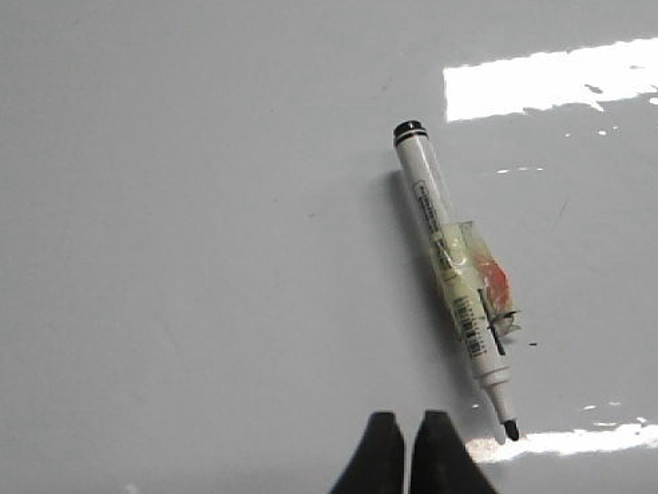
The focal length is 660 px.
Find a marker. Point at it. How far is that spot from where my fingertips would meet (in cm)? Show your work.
Where the fingertips would meet: pixel (406, 459), depth ≈ 11.6 cm
Marker: pixel (471, 279), depth ≈ 25.9 cm
Forward = object depth - fingertip depth = 25.9 - 11.6 = 14.3 cm
Right of the fingertips ≈ 2.5 cm
Down from the fingertips ≈ -3.0 cm
Total distance = √(forward² + right² + down²) = √(14.3² + 2.5² + (-3.0)²) = 14.8 cm
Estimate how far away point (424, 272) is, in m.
0.286
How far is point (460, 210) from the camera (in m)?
0.293
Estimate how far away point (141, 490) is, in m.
0.261
